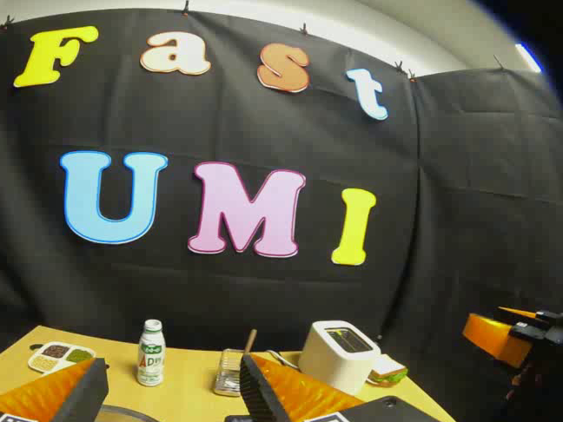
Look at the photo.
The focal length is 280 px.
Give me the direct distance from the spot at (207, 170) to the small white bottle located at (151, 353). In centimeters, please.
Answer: I'd say 59.5 centimeters.
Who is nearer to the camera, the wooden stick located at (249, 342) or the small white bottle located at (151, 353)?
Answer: the small white bottle
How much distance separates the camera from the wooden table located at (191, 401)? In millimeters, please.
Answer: Roughly 458 millimeters.
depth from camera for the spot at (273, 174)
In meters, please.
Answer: Its depth is about 0.883 meters.
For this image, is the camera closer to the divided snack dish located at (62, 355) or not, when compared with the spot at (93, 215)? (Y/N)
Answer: Y
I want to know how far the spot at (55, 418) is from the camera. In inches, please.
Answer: It's roughly 1.8 inches from the lens.
